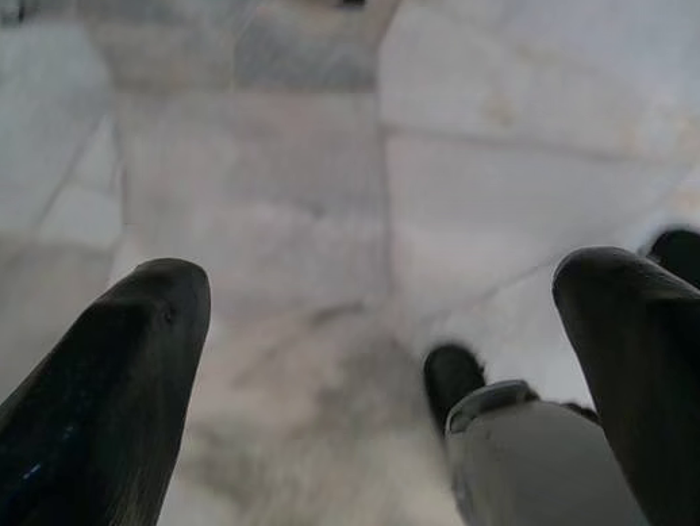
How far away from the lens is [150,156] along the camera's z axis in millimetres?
649

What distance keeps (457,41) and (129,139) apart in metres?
0.402

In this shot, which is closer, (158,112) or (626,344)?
(626,344)

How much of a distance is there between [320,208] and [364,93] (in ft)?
0.462

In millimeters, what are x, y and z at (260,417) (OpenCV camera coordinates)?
(-105, 178, 645)

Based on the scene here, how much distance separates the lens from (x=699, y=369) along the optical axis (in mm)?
64

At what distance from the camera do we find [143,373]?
6.9 cm

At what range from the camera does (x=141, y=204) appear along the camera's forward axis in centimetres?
65.2

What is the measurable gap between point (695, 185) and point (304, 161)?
1.431ft

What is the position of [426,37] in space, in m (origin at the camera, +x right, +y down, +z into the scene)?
(0.087, -0.258, 0.617)

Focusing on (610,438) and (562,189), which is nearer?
(610,438)

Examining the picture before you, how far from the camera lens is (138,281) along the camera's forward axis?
0.278 feet

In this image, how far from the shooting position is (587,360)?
0.097m

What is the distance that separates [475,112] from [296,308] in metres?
0.302

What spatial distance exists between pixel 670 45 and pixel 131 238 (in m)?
0.654

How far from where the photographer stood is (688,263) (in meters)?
0.602

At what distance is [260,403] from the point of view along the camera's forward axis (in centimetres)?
64.5

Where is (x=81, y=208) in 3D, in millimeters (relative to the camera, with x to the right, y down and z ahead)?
(-325, -66, 659)

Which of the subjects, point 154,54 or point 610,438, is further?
point 154,54

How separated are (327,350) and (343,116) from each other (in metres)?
0.270

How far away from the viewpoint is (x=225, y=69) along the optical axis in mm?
636
